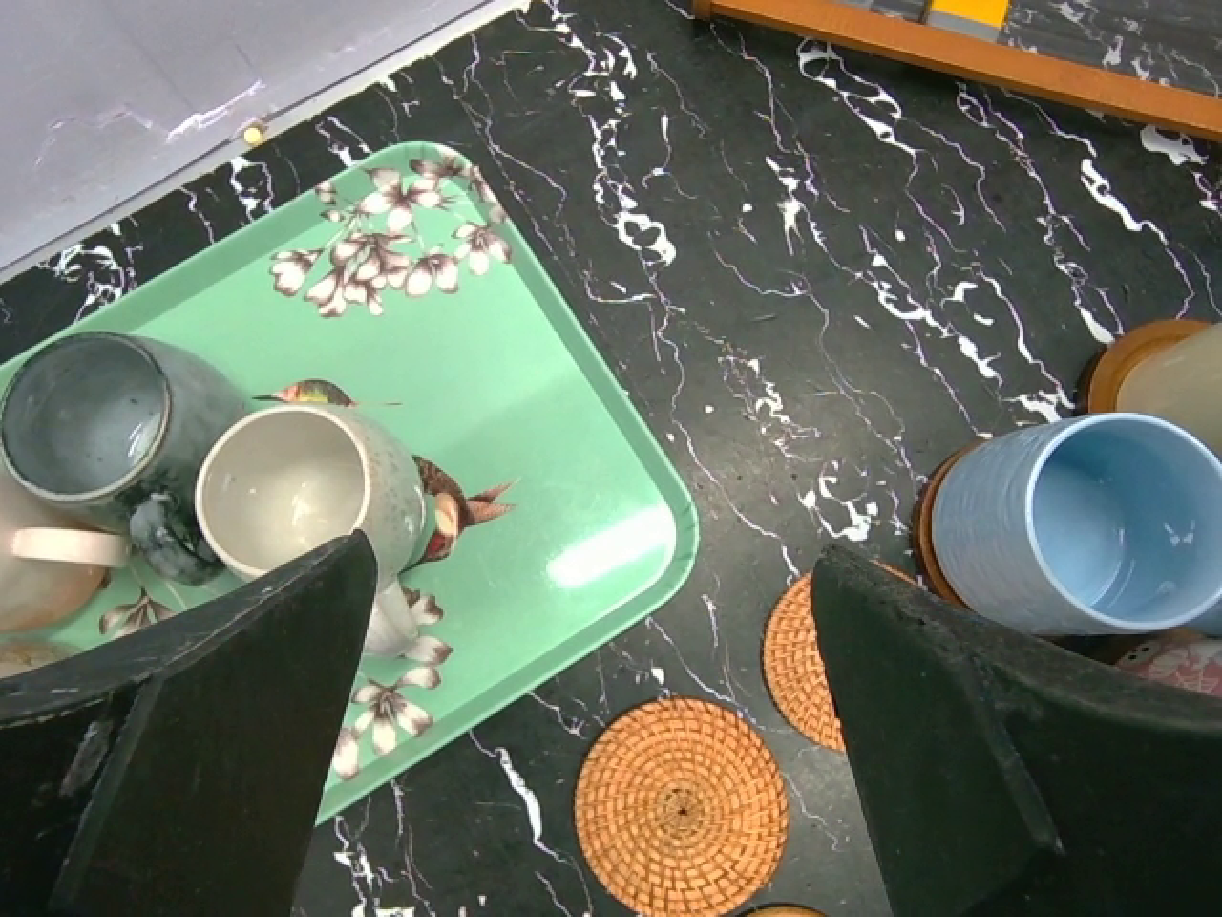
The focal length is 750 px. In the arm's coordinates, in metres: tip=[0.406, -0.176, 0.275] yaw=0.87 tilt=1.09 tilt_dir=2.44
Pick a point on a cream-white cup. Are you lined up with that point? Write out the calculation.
Cream-white cup: at (298, 476)
Going straight down, the gripper lands at: (597, 603)
Offset right in the image ≈ -0.152 m
Offset up in the image ≈ 0.061 m
Image right, in the arm's axes = (cos(yaw), sin(yaw)) = (cos(0.87), sin(0.87)) = (0.645, 0.764)
Image up, in the arm's axes = (-sin(yaw), cos(yaw)) = (-0.764, 0.645)
Move = offset right * image right + offset up * image up = -0.152 * (0.645, 0.764) + 0.061 * (-0.764, 0.645) = (-0.145, -0.077) m
New position = tip + move = (0.406, -0.176) + (-0.145, -0.077) = (0.261, -0.253) m
Distance to move = sqrt((-0.145)^2 + (-0.077)^2) = 0.164 m
Lined up (within 0.02 m)? 0.164 >= 0.02, so no
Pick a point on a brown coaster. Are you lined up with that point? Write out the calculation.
Brown coaster: at (680, 803)
Going straight down, the gripper lands at: (597, 603)
Offset right in the image ≈ 0.042 m
Offset up in the image ≈ -0.099 m
Image right, in the arm's axes = (cos(yaw), sin(yaw)) = (cos(0.87), sin(0.87)) = (0.645, 0.764)
Image up, in the arm's axes = (-sin(yaw), cos(yaw)) = (-0.764, 0.645)
Move = offset right * image right + offset up * image up = 0.042 * (0.645, 0.764) + (-0.099) * (-0.764, 0.645) = (0.103, -0.032) m
New position = tip + move = (0.406, -0.176) + (0.103, -0.032) = (0.509, -0.208) m
Distance to move = sqrt(0.103^2 + (-0.032)^2) = 0.108 m
Lined up (within 0.02 m)? 0.108 >= 0.02, so no
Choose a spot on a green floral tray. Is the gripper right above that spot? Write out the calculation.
Green floral tray: at (388, 295)
Going straight down, the gripper lands at: (597, 603)
Offset right in the image ≈ -0.123 m
Offset up in the image ≈ 0.175 m
Image right, in the arm's axes = (cos(yaw), sin(yaw)) = (cos(0.87), sin(0.87)) = (0.645, 0.764)
Image up, in the arm's axes = (-sin(yaw), cos(yaw)) = (-0.764, 0.645)
Move = offset right * image right + offset up * image up = -0.123 * (0.645, 0.764) + 0.175 * (-0.764, 0.645) = (-0.213, 0.019) m
New position = tip + move = (0.406, -0.176) + (-0.213, 0.019) = (0.193, -0.157) m
Distance to move = sqrt((-0.213)^2 + 0.019^2) = 0.214 m
Lined up (within 0.02 m)? 0.214 >= 0.02, so no
